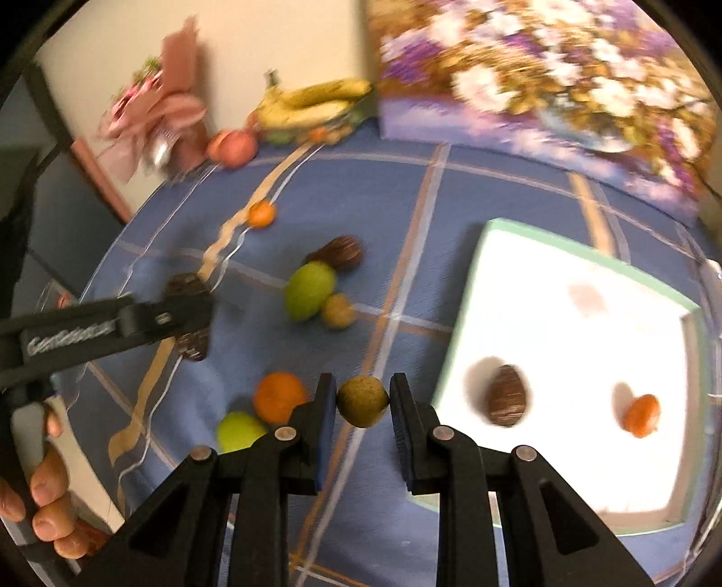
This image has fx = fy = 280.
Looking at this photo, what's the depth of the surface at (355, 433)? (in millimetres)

178 millimetres

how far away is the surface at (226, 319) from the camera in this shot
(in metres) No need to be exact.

0.25 metres

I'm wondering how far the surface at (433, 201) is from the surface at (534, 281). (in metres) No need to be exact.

0.13 metres

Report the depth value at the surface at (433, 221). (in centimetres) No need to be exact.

26 centimetres

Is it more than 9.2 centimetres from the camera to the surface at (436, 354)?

Yep

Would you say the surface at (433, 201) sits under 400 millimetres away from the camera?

Yep

